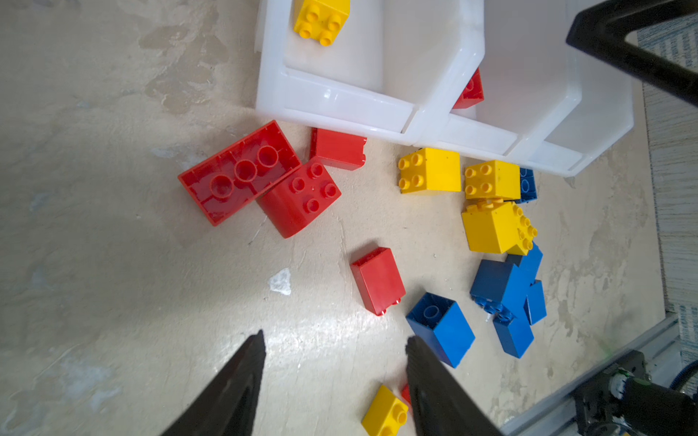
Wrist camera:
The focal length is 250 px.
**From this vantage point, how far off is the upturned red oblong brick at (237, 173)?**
Maybe 142mm.

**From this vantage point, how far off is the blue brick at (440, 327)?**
Maybe 195mm.

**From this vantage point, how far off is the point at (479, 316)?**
Maybe 257mm.

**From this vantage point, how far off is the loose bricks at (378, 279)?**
Maybe 188mm.

